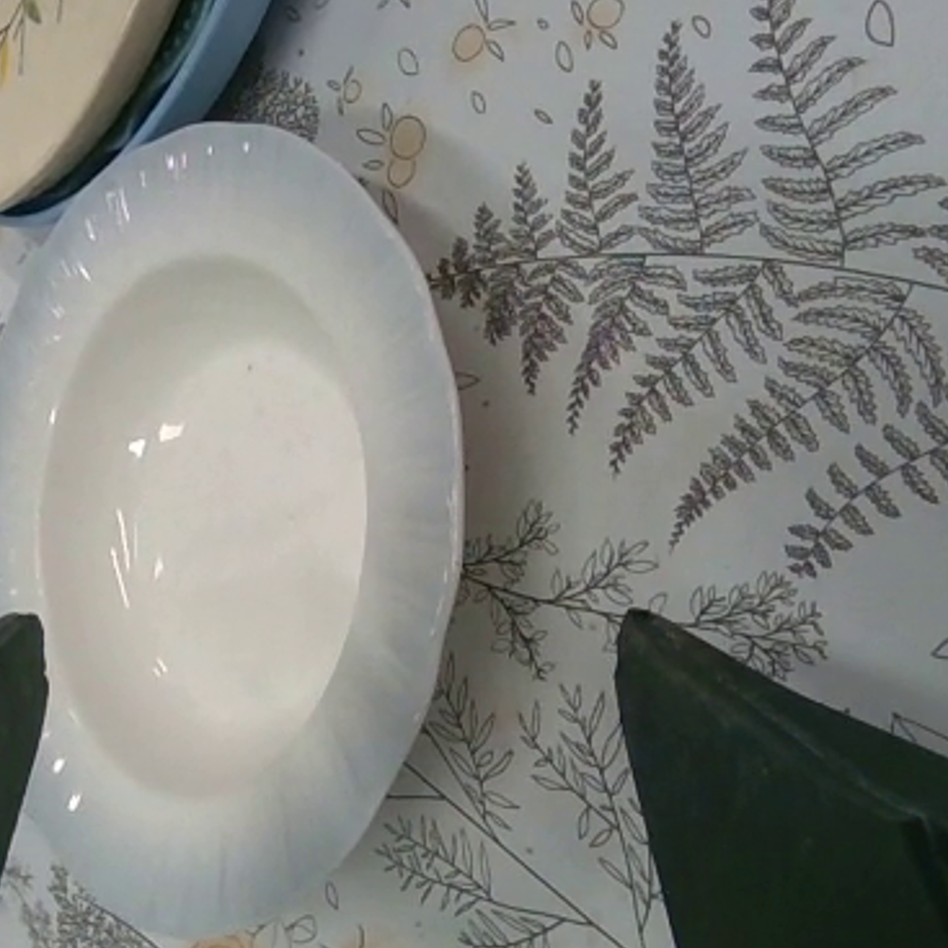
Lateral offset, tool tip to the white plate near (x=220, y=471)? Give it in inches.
1.2in left

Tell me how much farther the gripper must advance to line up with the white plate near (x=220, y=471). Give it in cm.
9.9cm

